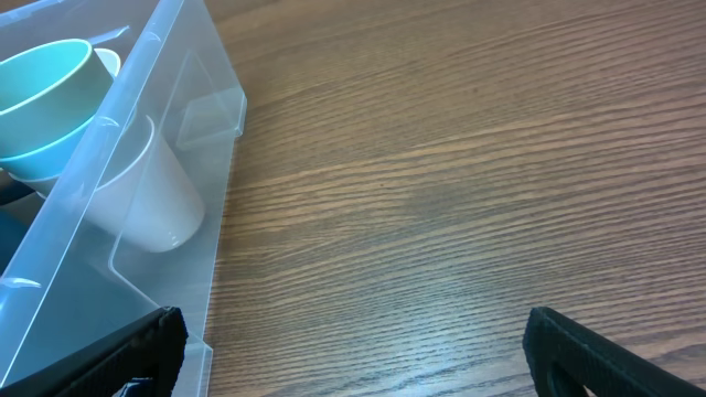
Operator: gap between jaw tips and the container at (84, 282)?
A) 0.176 m
B) 0.071 m
C) 0.112 m
Robot: C
